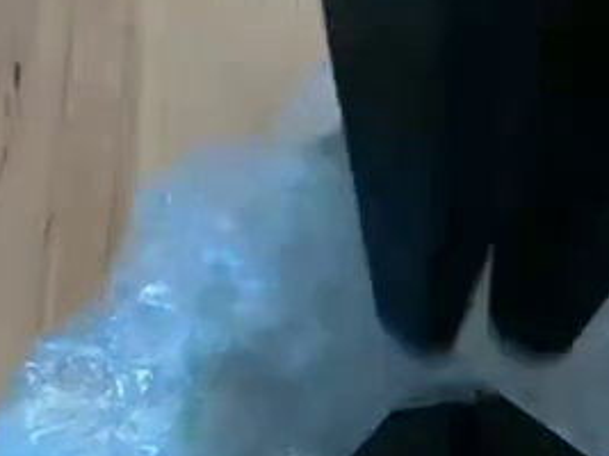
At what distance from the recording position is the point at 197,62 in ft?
0.714

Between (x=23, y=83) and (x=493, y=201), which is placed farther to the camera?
(x=23, y=83)

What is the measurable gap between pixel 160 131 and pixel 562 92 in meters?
0.147

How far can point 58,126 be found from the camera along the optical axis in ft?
0.676

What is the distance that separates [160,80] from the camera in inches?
8.44

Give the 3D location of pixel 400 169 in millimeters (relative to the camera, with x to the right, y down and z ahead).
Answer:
(10, -6, 76)

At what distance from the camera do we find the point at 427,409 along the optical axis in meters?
0.089

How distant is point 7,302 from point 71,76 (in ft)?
0.208

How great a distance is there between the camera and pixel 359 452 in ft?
0.253

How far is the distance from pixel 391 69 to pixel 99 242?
0.139 metres

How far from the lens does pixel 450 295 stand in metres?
0.080

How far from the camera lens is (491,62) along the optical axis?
68mm

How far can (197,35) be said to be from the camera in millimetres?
220

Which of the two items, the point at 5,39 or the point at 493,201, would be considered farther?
the point at 5,39

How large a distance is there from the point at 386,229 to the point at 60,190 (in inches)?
5.51

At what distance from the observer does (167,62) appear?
21.6cm

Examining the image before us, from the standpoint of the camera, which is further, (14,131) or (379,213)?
(14,131)

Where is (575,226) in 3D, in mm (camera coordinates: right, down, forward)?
(30, 0, 79)

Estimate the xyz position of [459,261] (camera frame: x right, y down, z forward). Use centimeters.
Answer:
(1.7, 0.4, 7.9)
